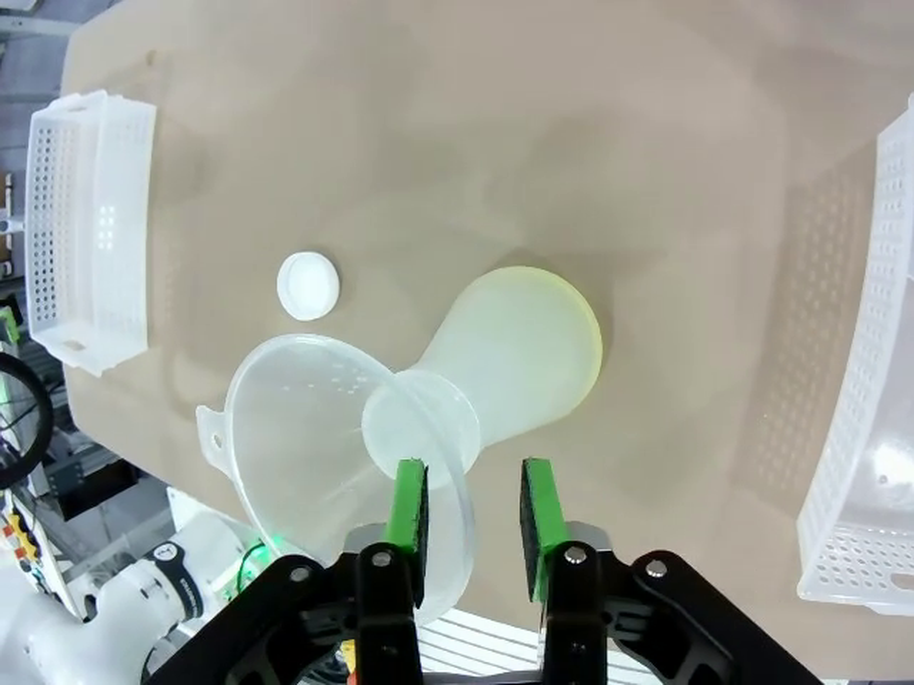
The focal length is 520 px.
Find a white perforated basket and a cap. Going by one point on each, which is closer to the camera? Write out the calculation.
White perforated basket: at (83, 200), depth ≈ 50.0 cm
Cap: at (309, 278), depth ≈ 38.9 cm
Compare the depths: 38.9 < 50.0
Closer to the camera: cap
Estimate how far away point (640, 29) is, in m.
0.267
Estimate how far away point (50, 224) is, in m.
0.488
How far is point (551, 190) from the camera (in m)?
0.314
